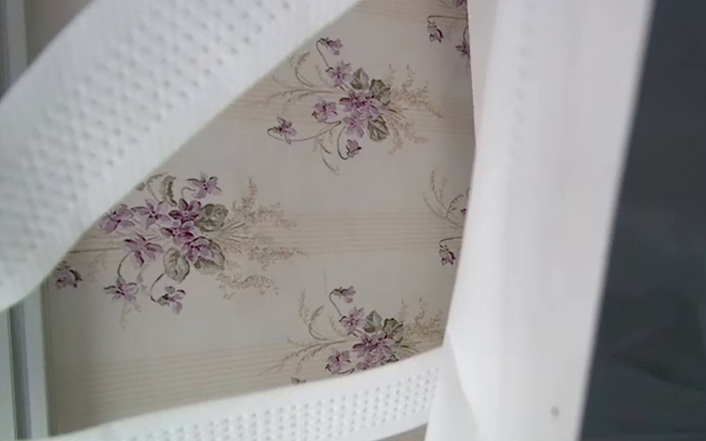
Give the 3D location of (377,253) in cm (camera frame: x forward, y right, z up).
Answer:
(60.2, 3.0, -3.3)

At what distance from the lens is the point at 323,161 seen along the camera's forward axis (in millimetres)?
597

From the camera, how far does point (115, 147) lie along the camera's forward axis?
0.103 meters

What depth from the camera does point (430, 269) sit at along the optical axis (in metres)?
0.615

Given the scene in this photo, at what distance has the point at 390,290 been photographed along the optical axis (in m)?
0.602

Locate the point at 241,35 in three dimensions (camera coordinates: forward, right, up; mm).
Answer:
(93, -15, 25)

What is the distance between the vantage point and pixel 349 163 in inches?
23.77

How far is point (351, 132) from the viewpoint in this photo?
606mm

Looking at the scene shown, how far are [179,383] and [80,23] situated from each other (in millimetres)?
486

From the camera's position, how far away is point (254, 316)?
1.856 feet

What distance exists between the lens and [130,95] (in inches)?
3.87

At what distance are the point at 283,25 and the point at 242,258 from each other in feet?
1.599

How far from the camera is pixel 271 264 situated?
1.882ft

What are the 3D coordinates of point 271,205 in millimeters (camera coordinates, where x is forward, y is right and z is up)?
(579, -70, 12)
